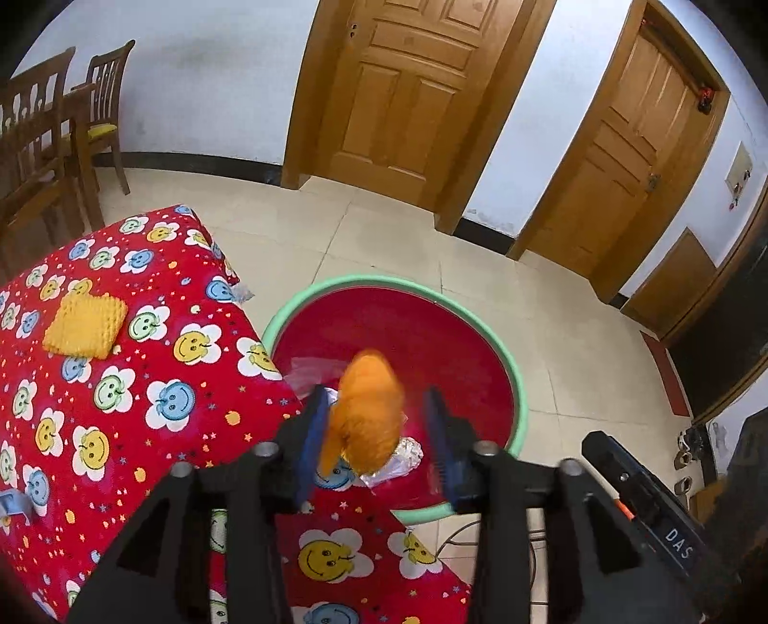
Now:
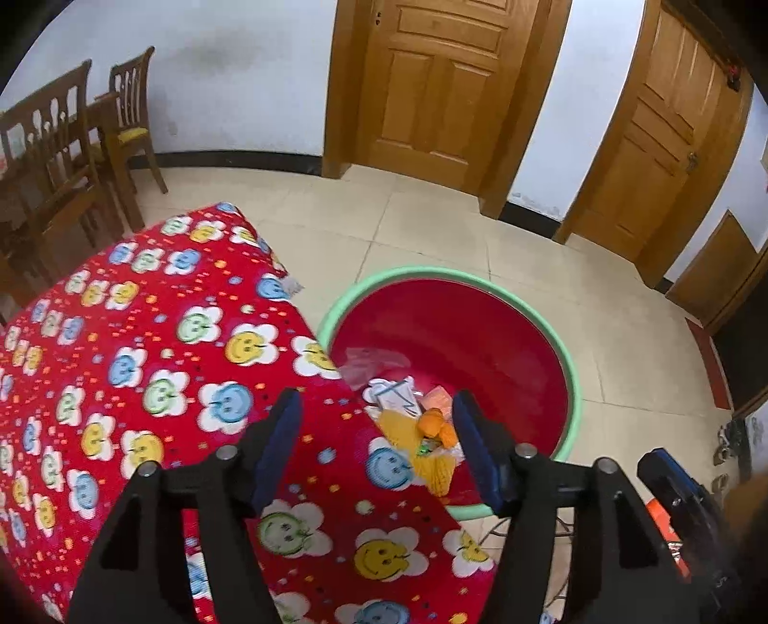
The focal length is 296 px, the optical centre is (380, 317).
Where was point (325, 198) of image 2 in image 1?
[282, 208]
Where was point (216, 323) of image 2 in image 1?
[165, 322]
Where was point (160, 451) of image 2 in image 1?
[107, 448]
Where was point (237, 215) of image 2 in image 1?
[193, 218]
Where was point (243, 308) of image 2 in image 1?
[191, 308]
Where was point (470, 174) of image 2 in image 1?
[427, 190]
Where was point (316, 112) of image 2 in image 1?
[280, 121]
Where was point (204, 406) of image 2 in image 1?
[151, 403]
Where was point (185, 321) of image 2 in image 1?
[135, 319]
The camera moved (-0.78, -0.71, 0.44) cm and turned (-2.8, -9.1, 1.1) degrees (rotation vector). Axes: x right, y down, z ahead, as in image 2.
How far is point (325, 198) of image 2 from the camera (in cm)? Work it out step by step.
In image 1: (282, 208)
Lens distortion: too large to triangulate
Depth ≈ 133.9 cm
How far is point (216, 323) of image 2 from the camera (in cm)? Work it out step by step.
In image 1: (165, 322)
Lens distortion: too large to triangulate
Depth ≈ 19.7 cm
